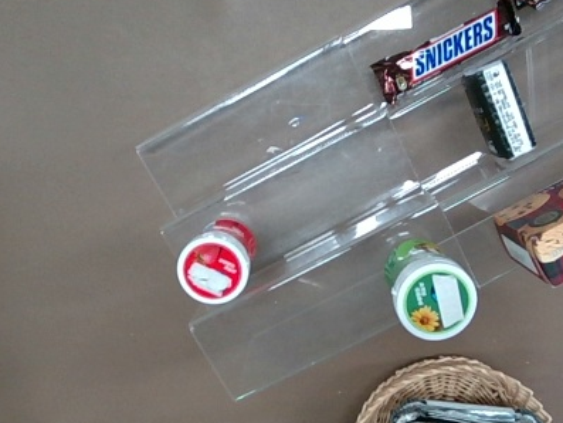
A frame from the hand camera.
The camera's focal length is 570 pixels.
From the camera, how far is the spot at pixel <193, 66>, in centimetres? It's 55.7 cm away.
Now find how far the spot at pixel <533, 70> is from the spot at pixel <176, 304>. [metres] Best guess: 0.429 m.
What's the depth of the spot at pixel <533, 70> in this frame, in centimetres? About 53.7 cm.
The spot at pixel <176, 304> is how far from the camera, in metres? 0.600 m from the camera.
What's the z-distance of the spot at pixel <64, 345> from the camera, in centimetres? About 61.5 cm.
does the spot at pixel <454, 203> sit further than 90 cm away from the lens nope
